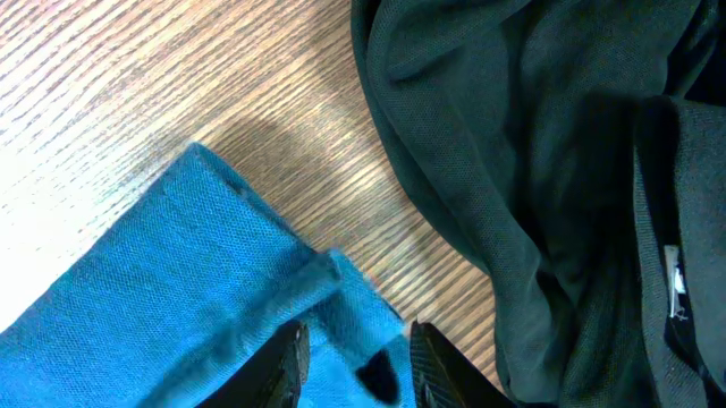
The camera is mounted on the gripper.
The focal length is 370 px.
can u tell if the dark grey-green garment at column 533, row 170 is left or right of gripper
Right

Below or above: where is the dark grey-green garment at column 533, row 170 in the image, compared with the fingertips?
Above

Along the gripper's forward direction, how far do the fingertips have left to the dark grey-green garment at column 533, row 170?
0.076 meters

